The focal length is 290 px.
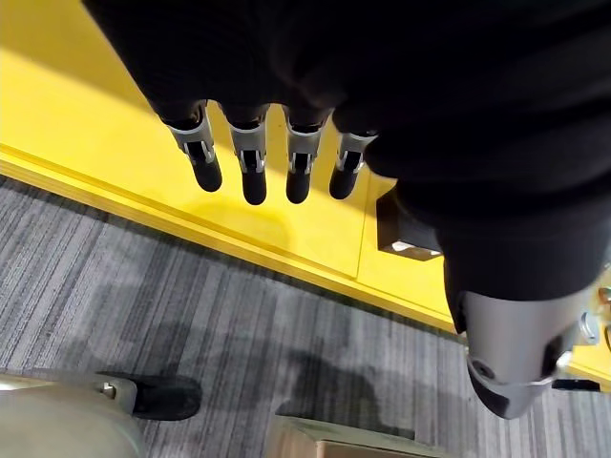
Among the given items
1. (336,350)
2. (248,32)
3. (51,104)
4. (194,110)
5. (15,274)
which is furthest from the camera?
(336,350)

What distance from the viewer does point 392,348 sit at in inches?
26.40

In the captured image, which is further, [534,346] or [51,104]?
[51,104]

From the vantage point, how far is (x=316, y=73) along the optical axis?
2.45 inches

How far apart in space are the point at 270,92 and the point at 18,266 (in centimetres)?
59.1

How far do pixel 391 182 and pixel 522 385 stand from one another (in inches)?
15.95

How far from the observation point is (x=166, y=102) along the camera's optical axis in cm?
9.0

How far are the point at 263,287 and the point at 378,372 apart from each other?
320 millimetres

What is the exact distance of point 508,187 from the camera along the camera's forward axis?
6.4cm

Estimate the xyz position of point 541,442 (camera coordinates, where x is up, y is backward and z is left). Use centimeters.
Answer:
(-56.0, -77.6, -63.6)

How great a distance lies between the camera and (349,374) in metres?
0.609

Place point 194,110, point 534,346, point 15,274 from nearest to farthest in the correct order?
1. point 194,110
2. point 534,346
3. point 15,274

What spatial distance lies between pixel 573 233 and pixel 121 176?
41.5 cm

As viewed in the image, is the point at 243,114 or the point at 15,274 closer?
the point at 243,114

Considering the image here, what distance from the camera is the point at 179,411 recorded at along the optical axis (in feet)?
1.571

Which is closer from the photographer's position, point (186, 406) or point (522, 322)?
point (522, 322)

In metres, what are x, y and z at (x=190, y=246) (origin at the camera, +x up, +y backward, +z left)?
(-0.016, -0.568, 0.238)

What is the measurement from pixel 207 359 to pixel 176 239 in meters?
0.233

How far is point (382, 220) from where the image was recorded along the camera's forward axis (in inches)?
19.25

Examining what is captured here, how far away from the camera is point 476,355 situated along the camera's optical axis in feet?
0.567

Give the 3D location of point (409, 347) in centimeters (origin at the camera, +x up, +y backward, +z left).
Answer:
(-26.3, -69.0, -23.6)

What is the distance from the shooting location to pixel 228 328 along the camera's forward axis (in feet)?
1.793

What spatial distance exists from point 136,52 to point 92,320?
1.767 ft
